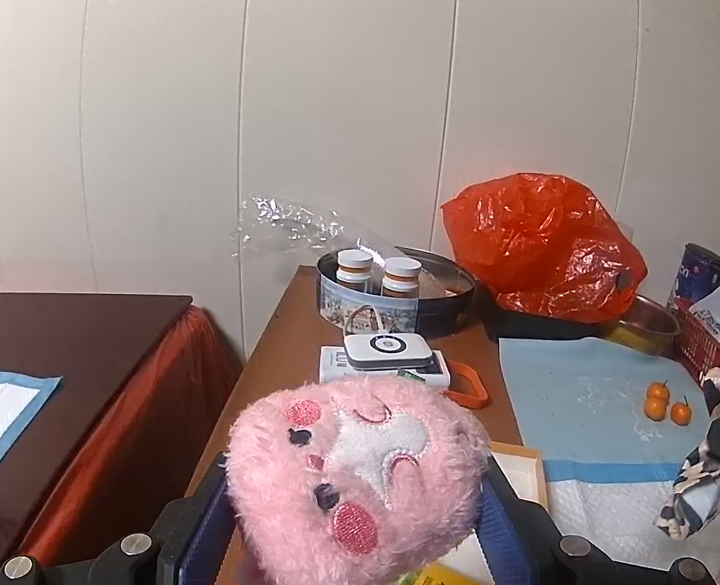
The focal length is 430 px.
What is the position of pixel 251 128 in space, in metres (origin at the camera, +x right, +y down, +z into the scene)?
(-0.207, -0.324, 0.774)

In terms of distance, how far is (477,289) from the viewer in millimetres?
694

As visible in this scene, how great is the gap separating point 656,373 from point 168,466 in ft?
2.77

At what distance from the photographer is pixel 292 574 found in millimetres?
76

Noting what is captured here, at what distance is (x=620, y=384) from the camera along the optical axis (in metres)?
0.55

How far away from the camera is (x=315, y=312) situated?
679mm

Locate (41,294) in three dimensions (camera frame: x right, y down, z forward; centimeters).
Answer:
(-80.5, -2.8, 87.3)

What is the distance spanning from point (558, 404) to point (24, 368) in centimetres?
85.6

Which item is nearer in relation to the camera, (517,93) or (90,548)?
(90,548)

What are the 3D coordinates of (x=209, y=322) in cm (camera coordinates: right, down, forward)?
(-34.0, 6.1, 93.2)

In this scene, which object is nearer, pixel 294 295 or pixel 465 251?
pixel 465 251

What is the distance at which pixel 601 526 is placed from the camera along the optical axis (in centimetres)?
31.4

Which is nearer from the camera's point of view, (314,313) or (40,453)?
(40,453)

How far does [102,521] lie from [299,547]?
0.53 m

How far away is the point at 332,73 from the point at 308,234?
12.34 inches

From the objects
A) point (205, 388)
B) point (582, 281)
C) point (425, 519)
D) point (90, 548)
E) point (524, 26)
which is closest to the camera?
point (425, 519)

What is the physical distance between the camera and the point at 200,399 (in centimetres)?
80.5

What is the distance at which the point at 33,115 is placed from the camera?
0.75 meters

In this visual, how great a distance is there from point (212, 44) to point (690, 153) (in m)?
1.02

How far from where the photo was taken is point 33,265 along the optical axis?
89.3 cm

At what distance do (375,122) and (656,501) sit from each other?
740mm

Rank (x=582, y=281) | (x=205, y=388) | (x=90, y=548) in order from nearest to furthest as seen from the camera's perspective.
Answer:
(x=90, y=548) → (x=582, y=281) → (x=205, y=388)

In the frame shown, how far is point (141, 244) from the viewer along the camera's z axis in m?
0.87
